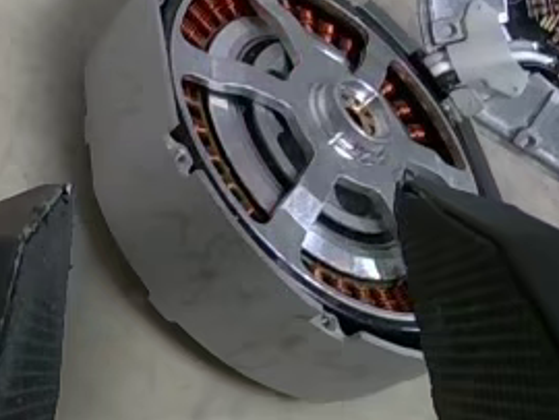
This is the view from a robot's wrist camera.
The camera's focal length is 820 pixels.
What is the distance between the camera and pixel (38, 40)?
roughly 6.3 inches
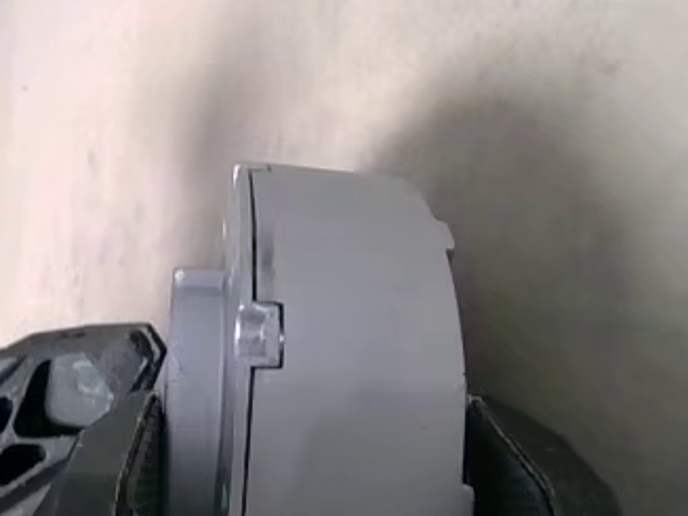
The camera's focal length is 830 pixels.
What is the distance between the camera and pixel (329, 331)?
roughly 3.4 inches
